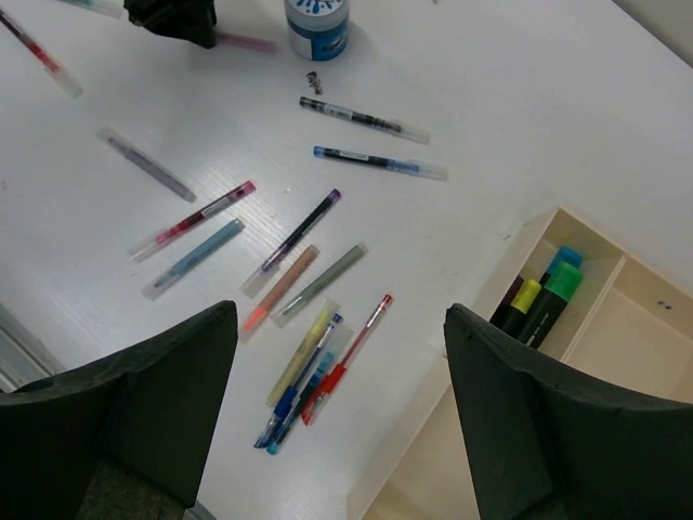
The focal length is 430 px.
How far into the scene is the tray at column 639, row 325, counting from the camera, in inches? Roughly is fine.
17 inches
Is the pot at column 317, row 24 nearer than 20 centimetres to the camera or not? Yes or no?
No
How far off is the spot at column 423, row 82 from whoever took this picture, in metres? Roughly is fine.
0.46 metres
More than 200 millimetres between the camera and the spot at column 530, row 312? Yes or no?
Yes
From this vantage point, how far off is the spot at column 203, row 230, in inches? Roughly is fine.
17 inches
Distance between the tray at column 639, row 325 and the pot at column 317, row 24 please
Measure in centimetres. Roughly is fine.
44 centimetres
